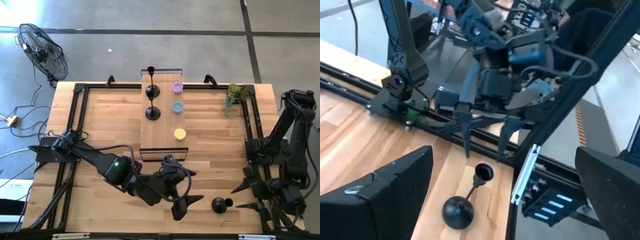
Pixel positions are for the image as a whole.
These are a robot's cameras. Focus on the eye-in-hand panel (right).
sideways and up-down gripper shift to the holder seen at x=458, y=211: Left by 6.5 cm / down by 26.8 cm
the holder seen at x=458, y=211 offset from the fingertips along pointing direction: 25.5 cm
